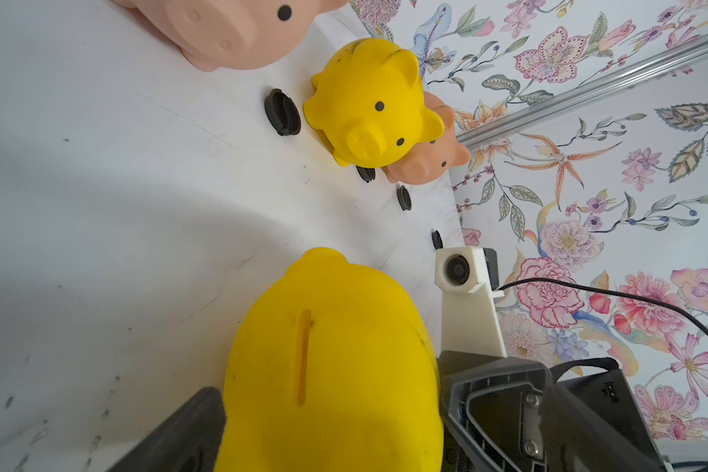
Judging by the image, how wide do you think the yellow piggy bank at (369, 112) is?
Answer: 9.4 centimeters.
